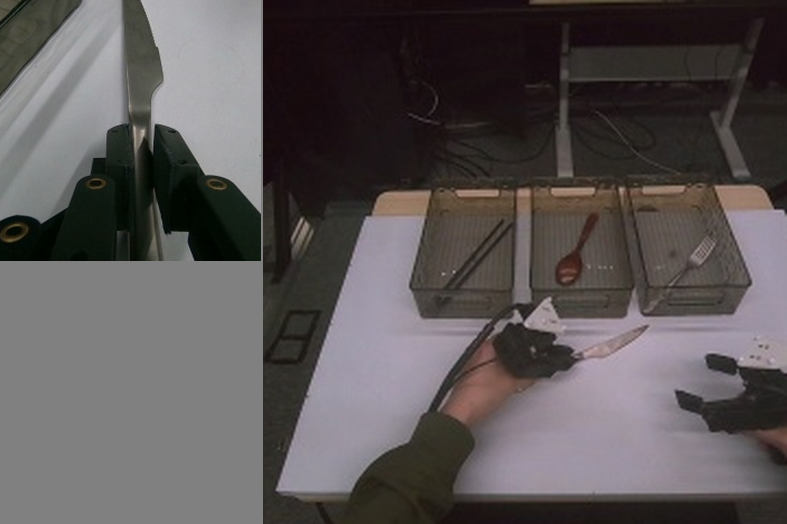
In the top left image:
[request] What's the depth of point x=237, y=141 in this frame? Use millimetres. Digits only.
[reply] 122
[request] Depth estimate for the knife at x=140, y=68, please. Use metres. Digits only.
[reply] 0.137
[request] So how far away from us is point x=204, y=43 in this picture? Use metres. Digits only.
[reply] 0.152
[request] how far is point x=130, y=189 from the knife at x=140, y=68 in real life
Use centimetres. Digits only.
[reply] 8.3
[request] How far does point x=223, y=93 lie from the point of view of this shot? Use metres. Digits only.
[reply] 0.135
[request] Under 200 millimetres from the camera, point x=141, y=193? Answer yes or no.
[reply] yes
